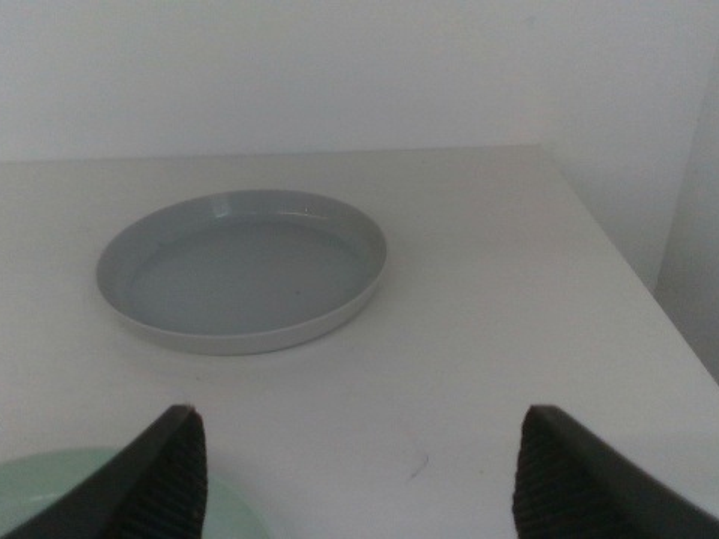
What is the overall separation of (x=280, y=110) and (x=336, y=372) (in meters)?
0.319

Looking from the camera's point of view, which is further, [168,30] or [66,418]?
[168,30]

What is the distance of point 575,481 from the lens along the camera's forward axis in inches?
3.72

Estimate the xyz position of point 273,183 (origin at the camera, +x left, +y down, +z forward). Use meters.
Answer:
(0.072, -0.072, 0.565)

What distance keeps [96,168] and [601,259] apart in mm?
420

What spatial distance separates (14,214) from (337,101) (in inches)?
11.24

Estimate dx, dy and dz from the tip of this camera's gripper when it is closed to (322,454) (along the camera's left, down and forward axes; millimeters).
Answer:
(18, 56, 200)

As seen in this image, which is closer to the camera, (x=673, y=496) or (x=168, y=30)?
(x=673, y=496)

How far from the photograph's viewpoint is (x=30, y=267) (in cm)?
44.9

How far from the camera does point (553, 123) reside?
2.067 ft

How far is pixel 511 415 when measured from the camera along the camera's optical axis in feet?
1.121

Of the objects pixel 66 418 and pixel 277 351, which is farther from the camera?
pixel 277 351

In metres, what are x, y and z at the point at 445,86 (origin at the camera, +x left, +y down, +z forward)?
(-0.076, -0.163, 0.606)

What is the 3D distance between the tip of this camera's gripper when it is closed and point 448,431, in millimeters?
223

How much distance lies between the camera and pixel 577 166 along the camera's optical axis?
0.655 metres

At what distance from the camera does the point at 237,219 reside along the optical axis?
506mm

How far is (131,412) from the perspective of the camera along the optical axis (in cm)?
34.0

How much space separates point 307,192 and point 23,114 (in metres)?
0.277

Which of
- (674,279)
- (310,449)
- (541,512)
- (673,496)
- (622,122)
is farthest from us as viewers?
(674,279)

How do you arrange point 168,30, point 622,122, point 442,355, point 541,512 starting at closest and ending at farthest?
1. point 541,512
2. point 442,355
3. point 168,30
4. point 622,122

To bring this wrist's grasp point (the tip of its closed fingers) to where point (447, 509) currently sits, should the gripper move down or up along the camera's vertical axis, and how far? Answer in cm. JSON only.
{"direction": "down", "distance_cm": 7.1}

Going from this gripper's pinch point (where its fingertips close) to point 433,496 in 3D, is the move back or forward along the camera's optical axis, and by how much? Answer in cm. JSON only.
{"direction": "forward", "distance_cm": 18.0}

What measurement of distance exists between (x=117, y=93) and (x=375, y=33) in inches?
9.20

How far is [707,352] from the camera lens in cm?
64.7

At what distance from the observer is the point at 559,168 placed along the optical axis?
25.77 inches

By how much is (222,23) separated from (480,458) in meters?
0.421

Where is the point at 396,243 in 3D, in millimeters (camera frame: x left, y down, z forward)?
(-26, -19, 484)
